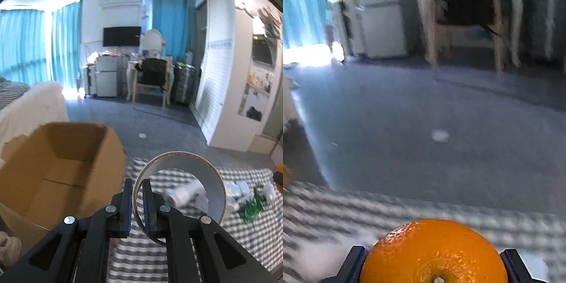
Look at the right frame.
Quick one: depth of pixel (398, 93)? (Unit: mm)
1888
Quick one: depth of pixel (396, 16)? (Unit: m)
2.280
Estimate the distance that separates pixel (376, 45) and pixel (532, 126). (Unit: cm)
165.3
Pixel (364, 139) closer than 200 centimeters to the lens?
yes
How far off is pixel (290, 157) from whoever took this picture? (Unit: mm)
1451
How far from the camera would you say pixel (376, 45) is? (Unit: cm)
248.5
